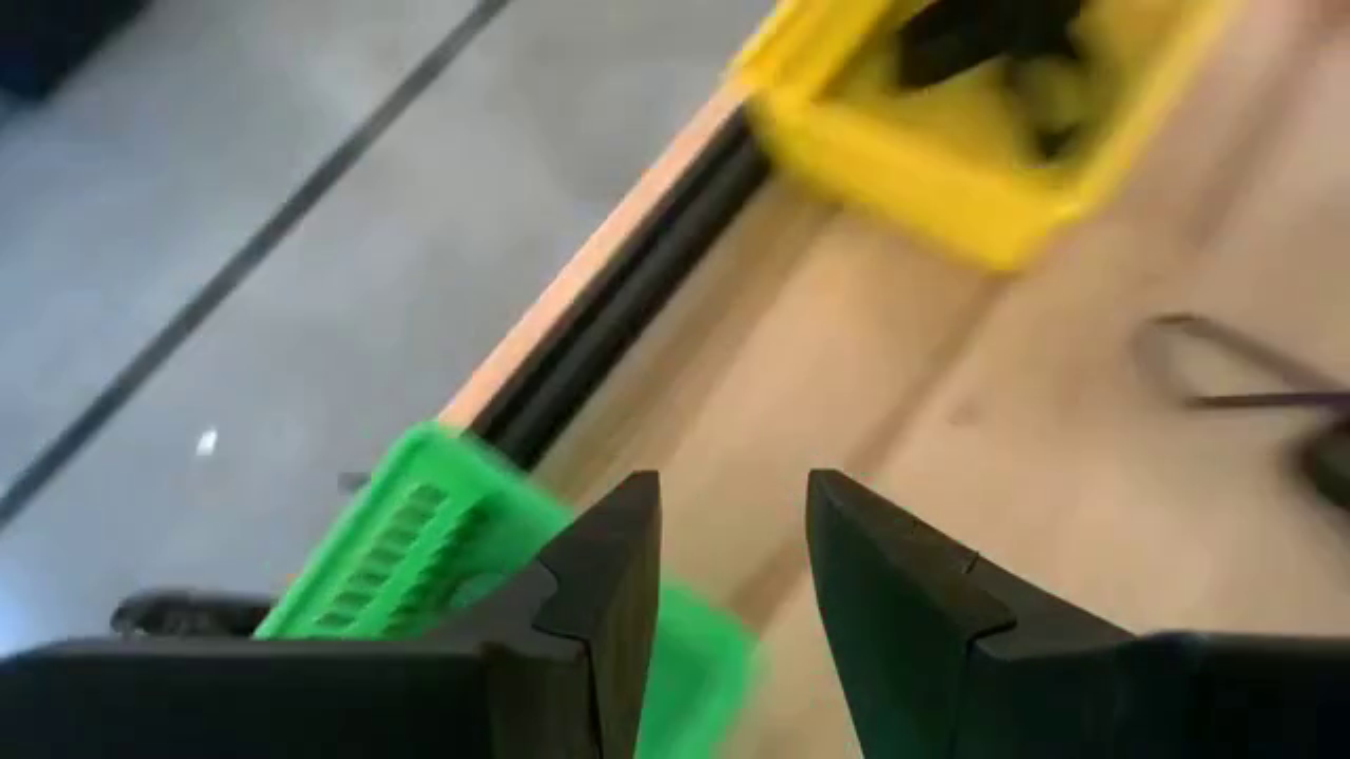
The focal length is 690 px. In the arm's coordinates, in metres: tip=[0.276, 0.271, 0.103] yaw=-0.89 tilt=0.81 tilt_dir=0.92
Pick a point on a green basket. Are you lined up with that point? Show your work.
Green basket: pixel (448, 523)
Going straight down, the gripper lands at: (802, 593)
Offset right in the picture ~ -0.105 m
Offset up in the picture ~ 0.022 m
Picture right, in the arm's axes = (cos(yaw), sin(yaw)) = (cos(-0.89), sin(-0.89)) = (0.629, -0.777)
Picture up, in the arm's axes = (-sin(yaw), cos(yaw)) = (0.777, 0.629)
Move = offset right * picture right + offset up * picture up = -0.105 * (0.629, -0.777) + 0.022 * (0.777, 0.629) = (-0.049, 0.095) m
Target = tip + move = (0.276, 0.271) + (-0.049, 0.095) = (0.227, 0.366) m
Length of the move = sqrt((-0.049)**2 + 0.095**2) = 0.107 m
Lined up (within 0.02 m)? 0.107 >= 0.02, so no
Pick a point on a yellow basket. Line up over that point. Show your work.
Yellow basket: pixel (916, 154)
Going straight down, the gripper lands at: (802, 593)
Offset right in the picture ~ 0.046 m
Offset up in the picture ~ 0.108 m
Picture right, in the arm's axes = (cos(yaw), sin(yaw)) = (cos(-0.89), sin(-0.89)) = (0.629, -0.777)
Picture up, in the arm's axes = (-sin(yaw), cos(yaw)) = (0.777, 0.629)
Move = offset right * picture right + offset up * picture up = 0.046 * (0.629, -0.777) + 0.108 * (0.777, 0.629) = (0.113, 0.032) m
Target = tip + move = (0.276, 0.271) + (0.113, 0.032) = (0.389, 0.303) m
Length of the move = sqrt(0.113**2 + 0.032**2) = 0.117 m
Lined up already (within 0.02 m)? 0.117 >= 0.02, so no
